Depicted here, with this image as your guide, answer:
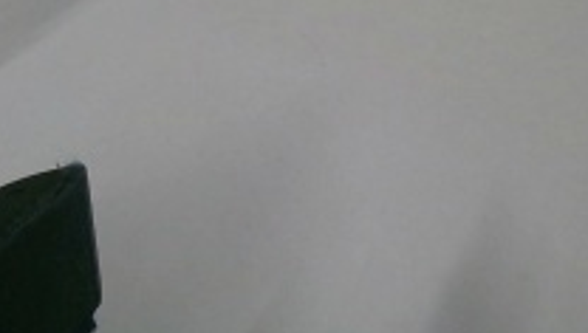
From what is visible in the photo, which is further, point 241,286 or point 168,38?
point 168,38

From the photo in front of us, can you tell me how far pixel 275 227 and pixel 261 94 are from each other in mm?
45

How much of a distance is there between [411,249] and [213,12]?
0.10 meters

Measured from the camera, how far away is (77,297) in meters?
0.08

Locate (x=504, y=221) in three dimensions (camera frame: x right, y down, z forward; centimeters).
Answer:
(5.7, 1.5, 16.4)

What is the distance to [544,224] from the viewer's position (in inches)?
6.48

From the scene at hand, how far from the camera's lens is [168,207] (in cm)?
15.8

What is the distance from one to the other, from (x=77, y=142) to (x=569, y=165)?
14.0cm

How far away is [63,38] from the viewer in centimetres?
19.0

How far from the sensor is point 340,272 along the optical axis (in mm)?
151

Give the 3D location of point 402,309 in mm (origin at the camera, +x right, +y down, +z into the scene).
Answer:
(26, 34, 147)

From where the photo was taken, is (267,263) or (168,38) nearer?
(267,263)

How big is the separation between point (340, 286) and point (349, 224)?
1.8 cm

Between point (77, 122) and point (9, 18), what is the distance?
48 mm

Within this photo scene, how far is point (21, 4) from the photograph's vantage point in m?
0.20

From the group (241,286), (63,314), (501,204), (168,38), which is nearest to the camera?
(63,314)

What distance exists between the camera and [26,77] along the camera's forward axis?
179mm

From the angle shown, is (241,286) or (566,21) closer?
(241,286)

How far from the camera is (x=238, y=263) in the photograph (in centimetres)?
15.0

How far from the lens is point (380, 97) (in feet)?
0.61

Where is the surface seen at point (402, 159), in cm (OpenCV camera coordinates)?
(3.1, -0.2, 17.3)

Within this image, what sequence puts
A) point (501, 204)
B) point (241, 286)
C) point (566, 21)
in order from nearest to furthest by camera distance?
point (241, 286) < point (501, 204) < point (566, 21)

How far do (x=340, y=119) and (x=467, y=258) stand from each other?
5.4 cm
